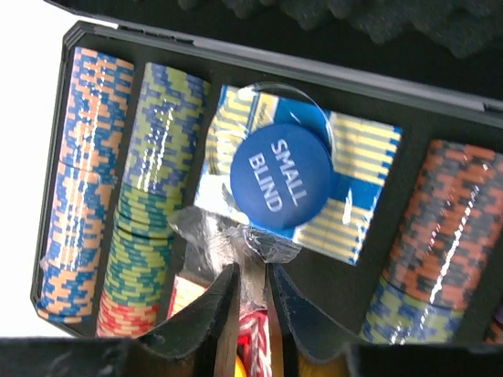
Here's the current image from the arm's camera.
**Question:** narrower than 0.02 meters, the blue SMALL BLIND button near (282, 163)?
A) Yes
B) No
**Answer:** B)

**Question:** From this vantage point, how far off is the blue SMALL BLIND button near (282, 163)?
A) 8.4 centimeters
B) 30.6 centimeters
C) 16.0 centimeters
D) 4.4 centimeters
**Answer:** C)

